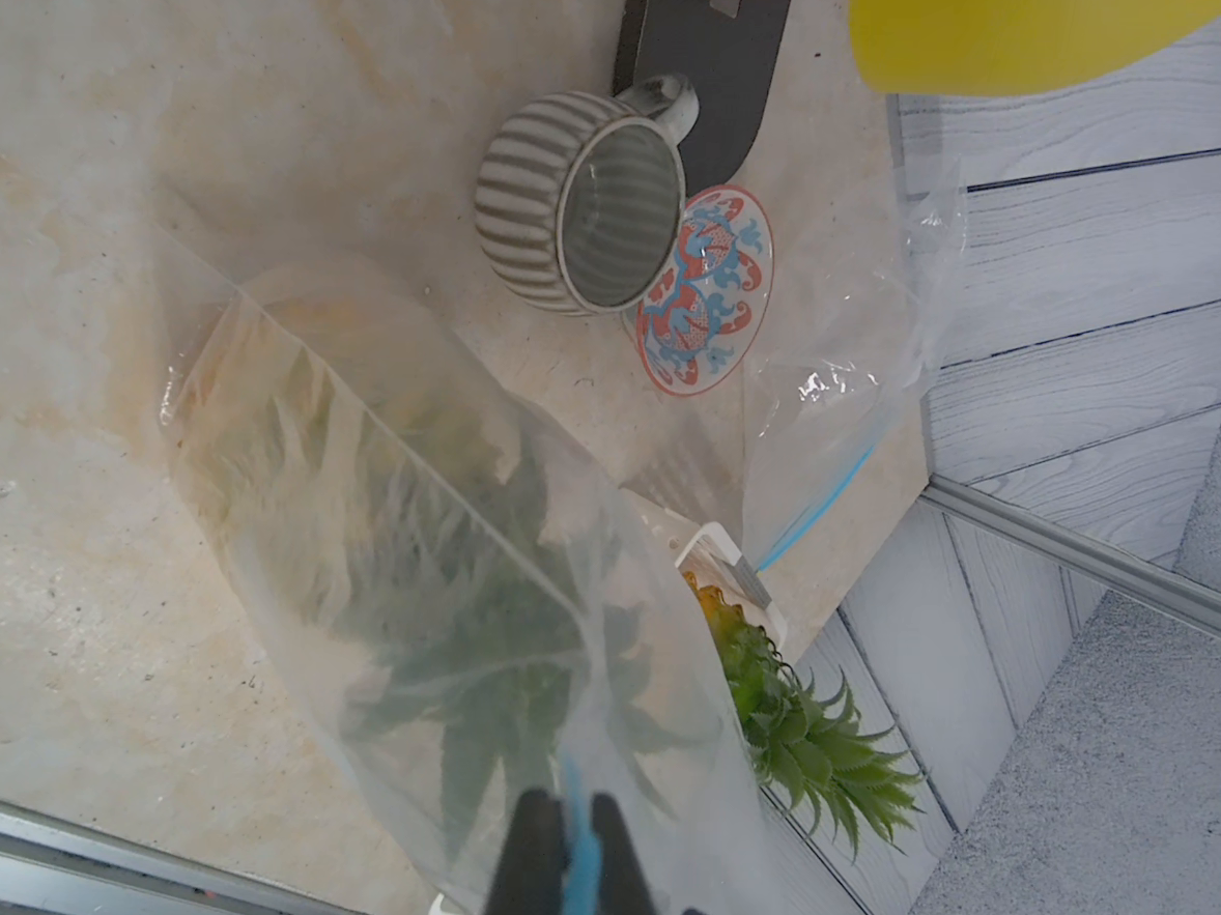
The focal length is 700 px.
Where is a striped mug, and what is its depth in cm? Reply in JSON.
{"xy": [580, 151], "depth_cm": 30.6}
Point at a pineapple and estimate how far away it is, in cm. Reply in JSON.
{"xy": [816, 755], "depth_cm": 45.1}
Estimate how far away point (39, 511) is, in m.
0.292
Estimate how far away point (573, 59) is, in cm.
37.5
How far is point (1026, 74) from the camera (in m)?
0.228
